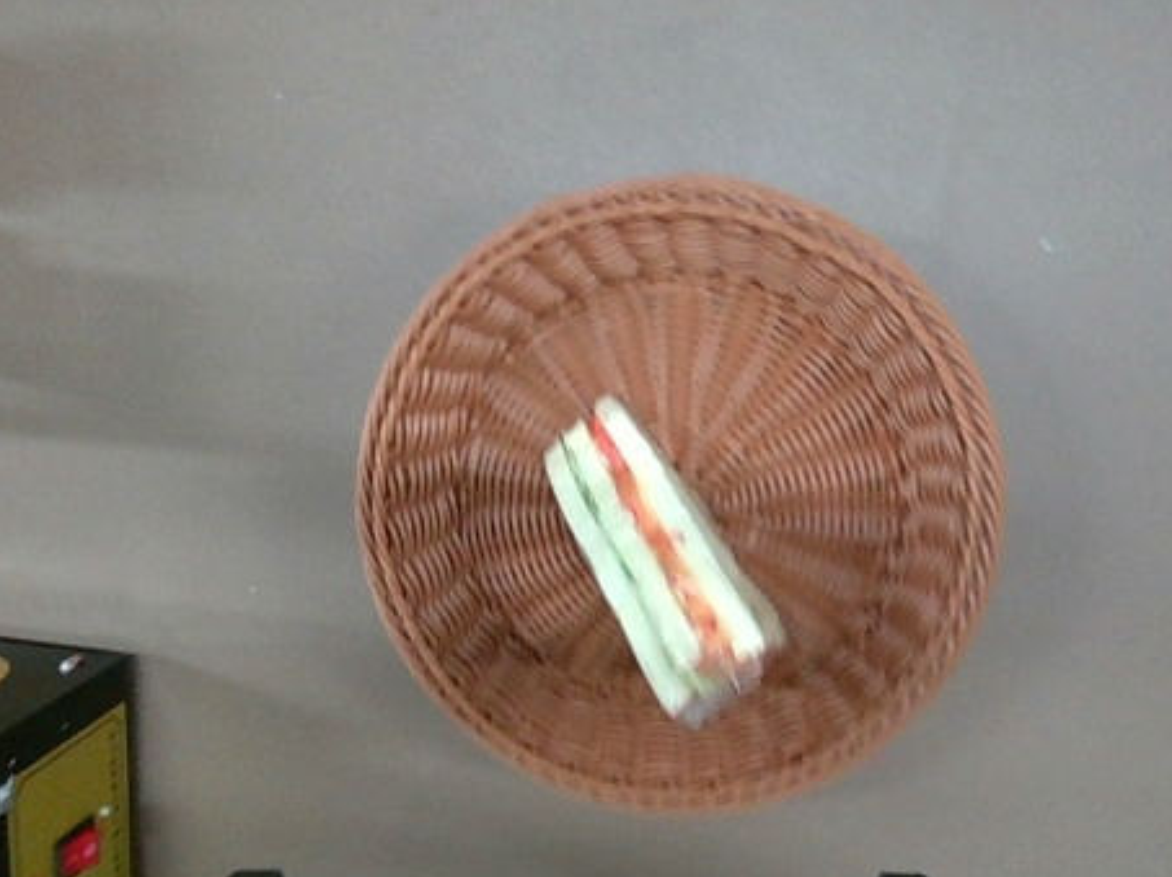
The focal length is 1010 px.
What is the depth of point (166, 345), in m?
0.499
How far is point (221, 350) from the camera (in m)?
0.499
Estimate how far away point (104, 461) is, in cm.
51.6
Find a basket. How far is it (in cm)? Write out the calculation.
Position in the image: (798, 373)
Endpoints: (456, 267), (906, 717)
Span in the image = √((906 − 456)² + (717 − 267)²) = 636 px
Physical span ≈ 28.9 cm
Depth = focal length × physical span / span in the image = 1010 × 28.9 / 636 = 45.9 cm
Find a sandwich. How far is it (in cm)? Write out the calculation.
Position in the image: (699, 624)
Endpoints: (603, 595), (709, 521)
Span in the image = √((709 − 603)² + (595 − 521)²) = 129 px
Physical span ≈ 5.5 cm
Depth = focal length × physical span / span in the image = 1010 × 5.5 / 129 = 43.1 cm
